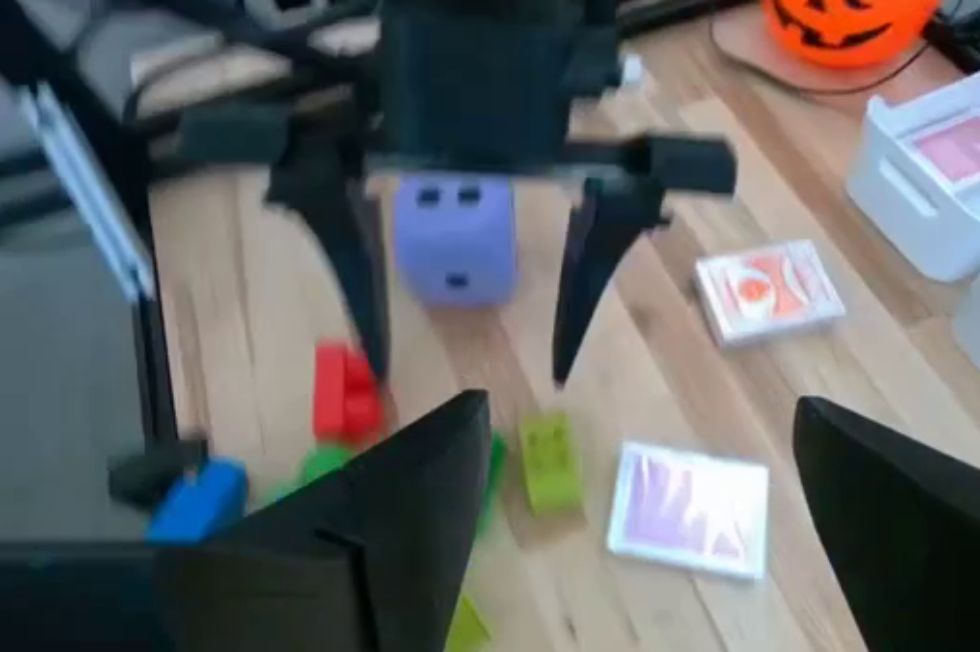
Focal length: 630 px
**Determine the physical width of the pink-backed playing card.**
roughly 0.093m

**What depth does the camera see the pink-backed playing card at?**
0.377m, roughly.

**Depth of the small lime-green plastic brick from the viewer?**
0.393m.

